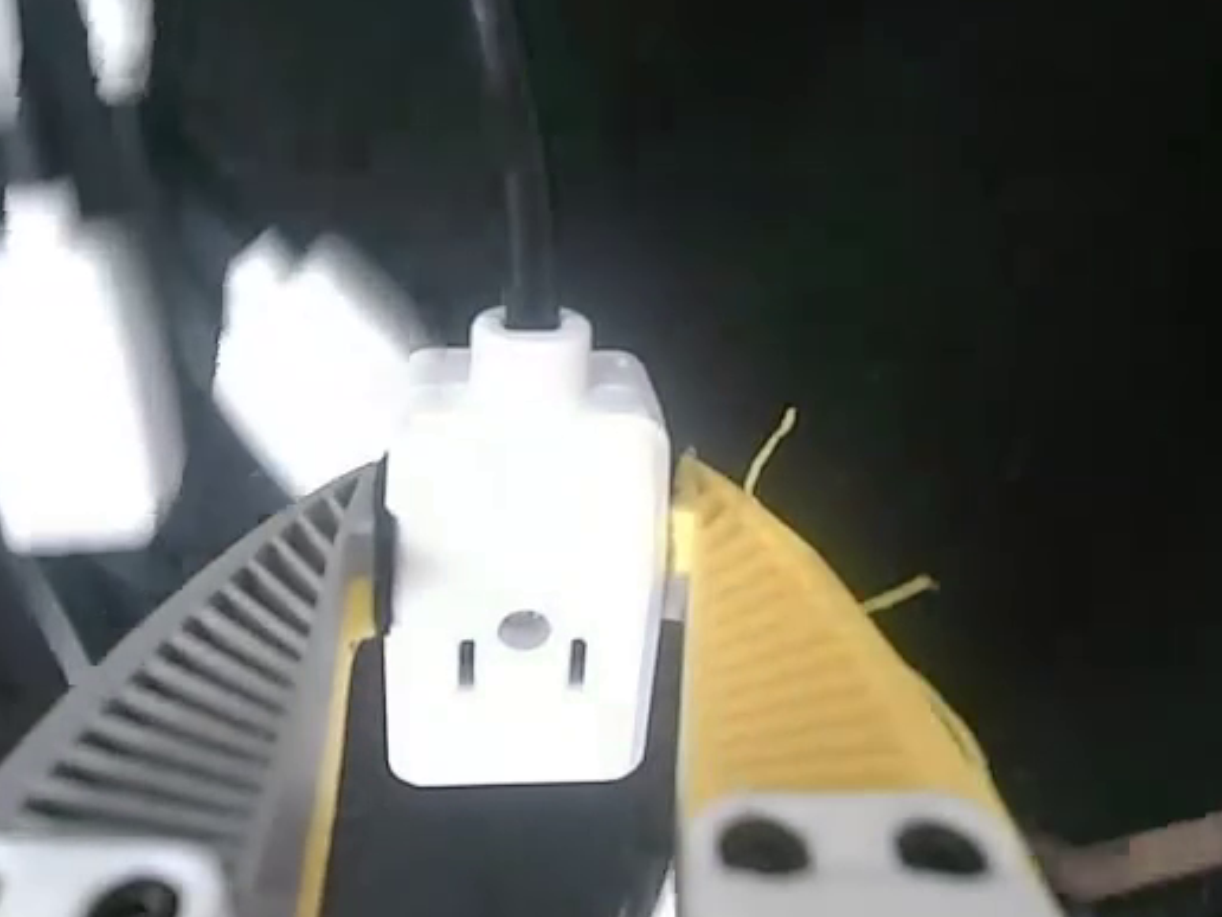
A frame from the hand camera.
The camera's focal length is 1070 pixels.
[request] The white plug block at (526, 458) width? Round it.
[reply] 0.03 m
